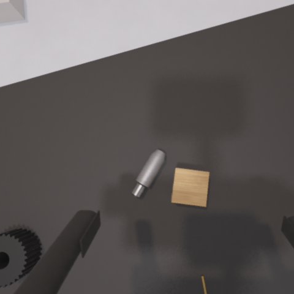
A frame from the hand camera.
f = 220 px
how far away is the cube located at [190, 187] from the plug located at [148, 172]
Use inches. They're about 1.7 in apart.
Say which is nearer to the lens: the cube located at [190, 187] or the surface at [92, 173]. The cube located at [190, 187], by the look of it.
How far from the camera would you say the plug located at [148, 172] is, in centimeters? I'd say 21.3 cm.
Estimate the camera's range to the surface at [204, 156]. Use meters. Its depth is about 0.225 m.
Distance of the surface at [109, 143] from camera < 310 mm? Yes.
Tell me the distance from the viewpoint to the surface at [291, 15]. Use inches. I'd estimate 9.5 in.
